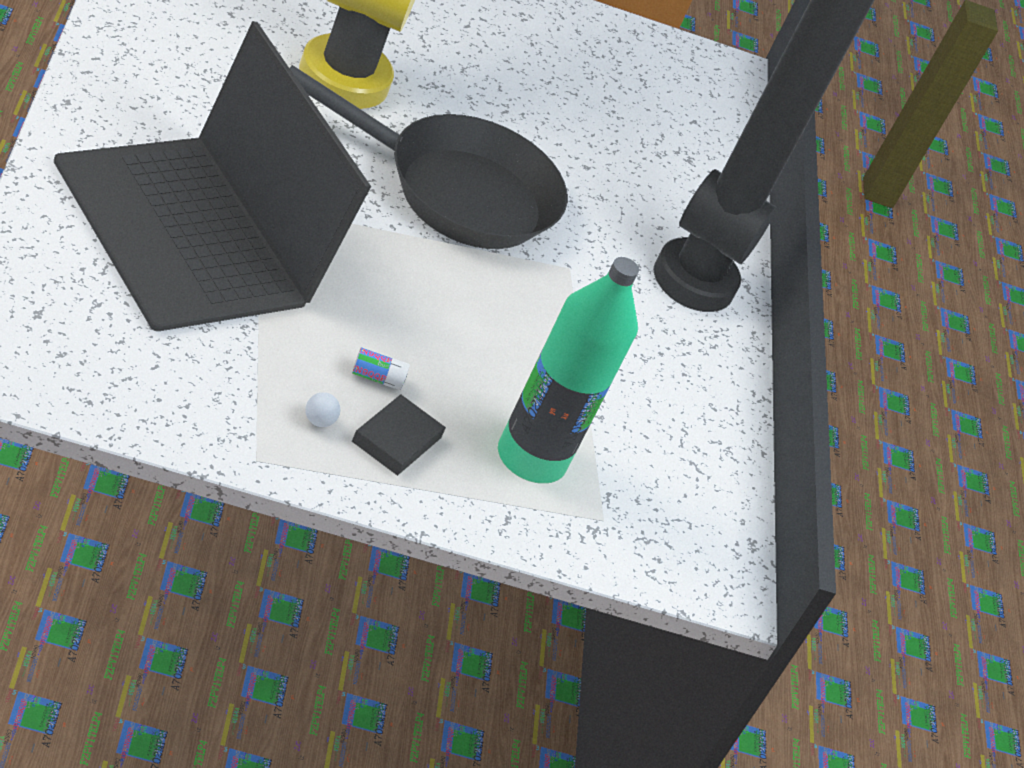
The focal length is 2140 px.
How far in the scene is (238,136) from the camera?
265.6cm

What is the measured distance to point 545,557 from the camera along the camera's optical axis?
2424 millimetres

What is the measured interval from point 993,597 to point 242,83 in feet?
5.850

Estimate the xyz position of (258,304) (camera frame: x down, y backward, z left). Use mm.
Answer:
(-94, -2541, 301)

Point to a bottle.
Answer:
(571,376)

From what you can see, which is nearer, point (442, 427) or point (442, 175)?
point (442, 427)

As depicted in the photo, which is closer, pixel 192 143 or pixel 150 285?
pixel 150 285

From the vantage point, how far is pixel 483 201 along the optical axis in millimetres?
2837

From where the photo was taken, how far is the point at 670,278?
2.814 m

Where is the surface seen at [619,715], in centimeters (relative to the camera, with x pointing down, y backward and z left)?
(46.8, -302.6, -15.2)

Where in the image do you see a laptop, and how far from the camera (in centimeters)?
(225, 201), 265.1 centimeters

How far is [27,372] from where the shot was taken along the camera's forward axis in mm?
2362

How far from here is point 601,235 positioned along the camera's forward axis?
287.6cm

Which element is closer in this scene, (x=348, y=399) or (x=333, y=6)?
(x=348, y=399)

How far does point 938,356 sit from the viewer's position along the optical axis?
4198mm

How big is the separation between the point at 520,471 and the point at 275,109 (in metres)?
0.535

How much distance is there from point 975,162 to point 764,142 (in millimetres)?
2204

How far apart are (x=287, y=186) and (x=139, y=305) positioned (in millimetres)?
240

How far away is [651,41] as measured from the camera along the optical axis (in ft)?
10.681
